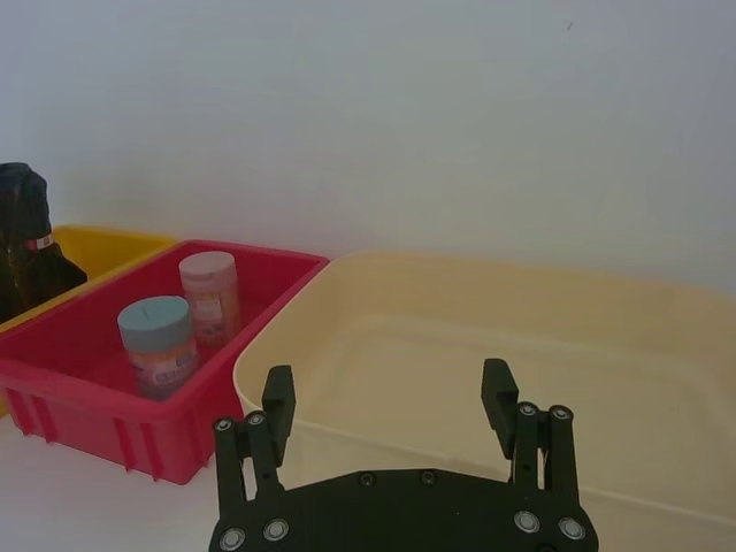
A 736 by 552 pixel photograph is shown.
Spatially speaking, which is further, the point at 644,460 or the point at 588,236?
the point at 588,236

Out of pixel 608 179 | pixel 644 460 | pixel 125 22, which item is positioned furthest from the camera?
pixel 125 22

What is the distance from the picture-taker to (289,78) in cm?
42.3

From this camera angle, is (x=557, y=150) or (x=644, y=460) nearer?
(x=644, y=460)

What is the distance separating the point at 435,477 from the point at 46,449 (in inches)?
13.12

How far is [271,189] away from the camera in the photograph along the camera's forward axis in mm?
475

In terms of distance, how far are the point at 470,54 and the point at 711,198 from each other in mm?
229

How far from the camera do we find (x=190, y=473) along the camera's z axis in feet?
0.963

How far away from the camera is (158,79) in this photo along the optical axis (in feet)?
1.514

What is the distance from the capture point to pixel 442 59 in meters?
0.381

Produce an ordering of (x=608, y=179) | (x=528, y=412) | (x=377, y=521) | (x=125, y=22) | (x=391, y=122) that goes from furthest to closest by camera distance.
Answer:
(x=125, y=22), (x=391, y=122), (x=608, y=179), (x=528, y=412), (x=377, y=521)

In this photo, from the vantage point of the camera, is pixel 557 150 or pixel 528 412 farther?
pixel 557 150

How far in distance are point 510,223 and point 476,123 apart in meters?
0.094

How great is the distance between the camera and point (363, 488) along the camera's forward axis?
0.111 meters

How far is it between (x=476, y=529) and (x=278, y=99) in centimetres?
41.9

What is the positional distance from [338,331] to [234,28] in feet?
0.996

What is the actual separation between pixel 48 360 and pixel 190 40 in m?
0.317

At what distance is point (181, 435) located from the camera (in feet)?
0.898

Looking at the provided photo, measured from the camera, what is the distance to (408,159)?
0.417 m

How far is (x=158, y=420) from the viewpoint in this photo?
0.837 ft

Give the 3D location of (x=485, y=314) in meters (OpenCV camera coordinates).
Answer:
(0.110, 0.037, 0.430)

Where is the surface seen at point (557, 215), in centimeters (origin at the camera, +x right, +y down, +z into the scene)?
(16.5, -5.3, 39.7)

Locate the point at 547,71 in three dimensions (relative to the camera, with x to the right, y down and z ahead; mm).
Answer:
(144, -165, 362)
